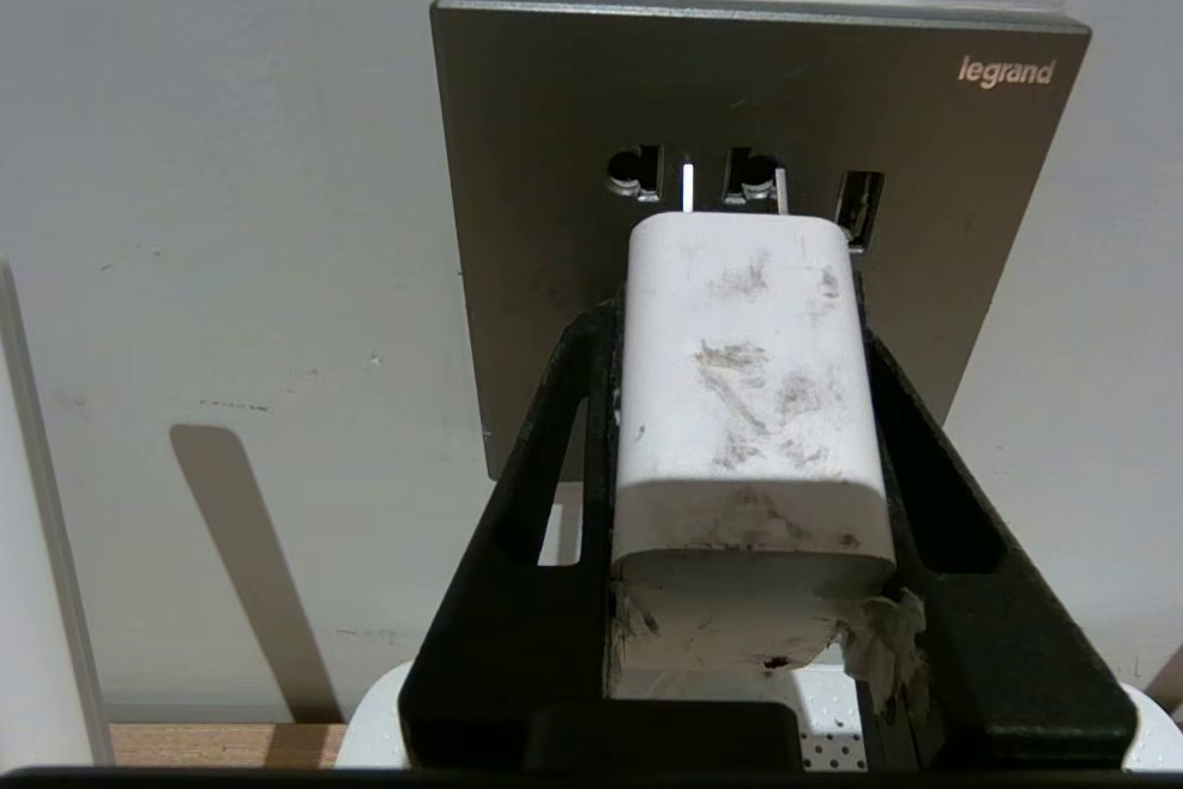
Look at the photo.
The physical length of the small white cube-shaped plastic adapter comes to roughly 6.0 cm.
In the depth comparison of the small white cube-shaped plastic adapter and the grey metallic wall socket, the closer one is the small white cube-shaped plastic adapter.
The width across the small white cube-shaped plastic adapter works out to 2.9 cm.
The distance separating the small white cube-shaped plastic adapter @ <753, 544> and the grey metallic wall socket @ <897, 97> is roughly 6.8 cm.
